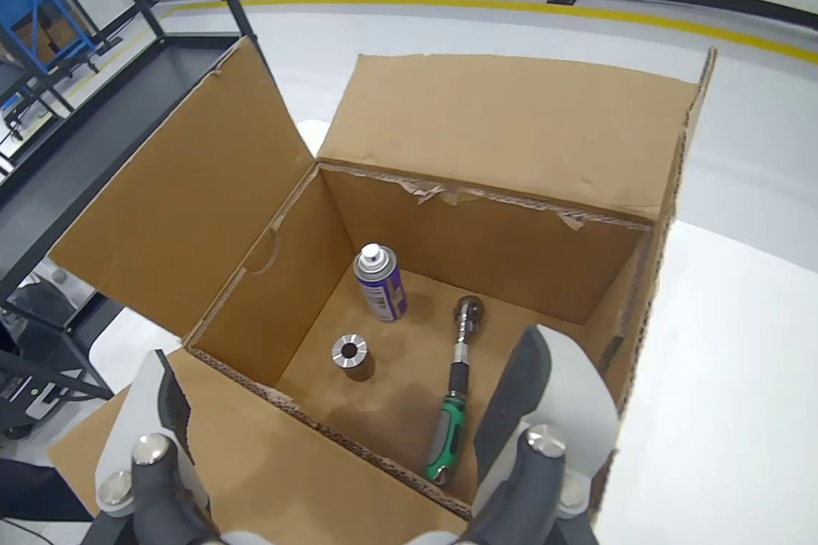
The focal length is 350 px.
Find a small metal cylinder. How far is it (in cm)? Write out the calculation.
Pixel: (352, 355)
Edges: (338, 339), (371, 375)
Size in pixels = √((371 − 338)² + (375 − 339)²) = 49 px
Actual size ≈ 5.5 cm
Distance from the camera = focal length × actual size / size in pixels = 350 × 5.5 / 49 = 39.3 cm
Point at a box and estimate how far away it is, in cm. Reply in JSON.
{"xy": [522, 183], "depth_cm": 26.4}
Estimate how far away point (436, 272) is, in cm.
41.9
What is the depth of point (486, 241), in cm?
32.7
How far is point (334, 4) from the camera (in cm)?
220.4
